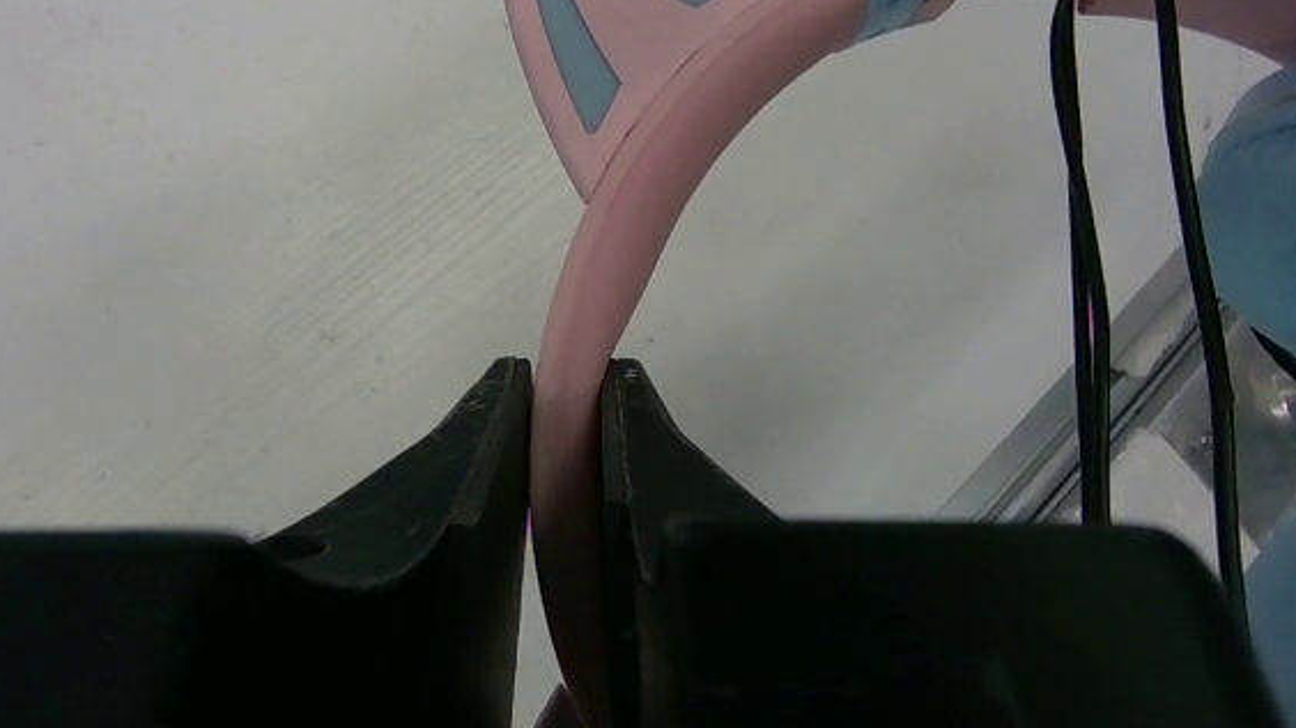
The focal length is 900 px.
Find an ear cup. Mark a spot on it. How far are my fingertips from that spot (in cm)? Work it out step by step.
Where the fingertips would meet: pixel (565, 379), depth ≈ 14.9 cm
Ear cup: pixel (1267, 166), depth ≈ 15.8 cm
Ahead = object depth - fingertip depth = 15.8 - 14.9 = 0.9 cm
Right of the fingertips ≈ 12.5 cm
Down from the fingertips ≈ -3.7 cm
Distance = √(ahead² + right² + down²) = √(0.9² + 12.5² + (-3.7)²) = 13.1 cm
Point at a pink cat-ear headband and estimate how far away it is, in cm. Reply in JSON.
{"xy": [658, 26], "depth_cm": 14.2}
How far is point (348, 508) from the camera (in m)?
0.09
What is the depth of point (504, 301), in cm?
34.3
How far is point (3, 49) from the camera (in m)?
0.32
